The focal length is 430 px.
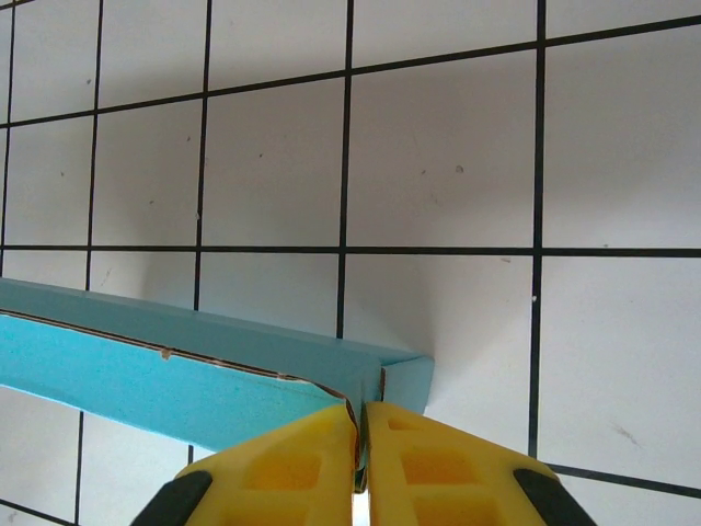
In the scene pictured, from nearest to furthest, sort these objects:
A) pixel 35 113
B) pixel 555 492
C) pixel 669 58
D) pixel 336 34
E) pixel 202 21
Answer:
1. pixel 555 492
2. pixel 669 58
3. pixel 336 34
4. pixel 202 21
5. pixel 35 113

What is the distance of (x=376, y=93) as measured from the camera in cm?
23.6

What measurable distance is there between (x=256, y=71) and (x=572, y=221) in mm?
200

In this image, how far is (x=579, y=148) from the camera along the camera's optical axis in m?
0.199

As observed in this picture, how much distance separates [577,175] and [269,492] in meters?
0.196

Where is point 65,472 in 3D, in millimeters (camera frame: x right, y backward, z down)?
(-209, -314, 150)

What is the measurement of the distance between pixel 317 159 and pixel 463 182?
8.4 cm

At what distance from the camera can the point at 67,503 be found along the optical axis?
0.312m

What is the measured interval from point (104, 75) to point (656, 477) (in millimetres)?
408

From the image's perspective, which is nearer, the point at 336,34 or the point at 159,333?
the point at 159,333

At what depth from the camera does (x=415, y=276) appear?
22.5 cm

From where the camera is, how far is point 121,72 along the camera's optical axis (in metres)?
0.307

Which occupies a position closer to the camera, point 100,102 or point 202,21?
point 202,21

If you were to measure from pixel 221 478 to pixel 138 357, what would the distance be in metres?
0.059

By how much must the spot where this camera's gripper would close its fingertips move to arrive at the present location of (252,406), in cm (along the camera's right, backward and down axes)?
(-2.5, -0.8, -0.2)

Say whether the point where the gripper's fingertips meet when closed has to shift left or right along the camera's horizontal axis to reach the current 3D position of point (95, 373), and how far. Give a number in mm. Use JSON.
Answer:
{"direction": "left", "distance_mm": 70}

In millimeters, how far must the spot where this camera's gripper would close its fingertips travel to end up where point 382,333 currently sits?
138

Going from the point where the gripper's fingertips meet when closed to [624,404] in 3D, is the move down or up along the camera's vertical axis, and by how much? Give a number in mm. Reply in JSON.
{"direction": "down", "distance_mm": 26}

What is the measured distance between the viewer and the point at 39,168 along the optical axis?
336 millimetres

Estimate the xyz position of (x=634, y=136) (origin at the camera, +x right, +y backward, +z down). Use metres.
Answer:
(0.127, -0.191, -0.058)

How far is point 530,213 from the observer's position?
8.10 inches

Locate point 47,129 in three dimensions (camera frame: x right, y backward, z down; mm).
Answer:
(-236, -334, -107)

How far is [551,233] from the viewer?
0.202 meters

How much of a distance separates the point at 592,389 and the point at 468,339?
5.8 cm

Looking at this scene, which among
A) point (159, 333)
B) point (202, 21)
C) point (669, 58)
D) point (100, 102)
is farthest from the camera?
point (100, 102)

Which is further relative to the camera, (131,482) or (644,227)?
(131,482)

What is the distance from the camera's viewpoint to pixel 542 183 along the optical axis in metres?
0.204
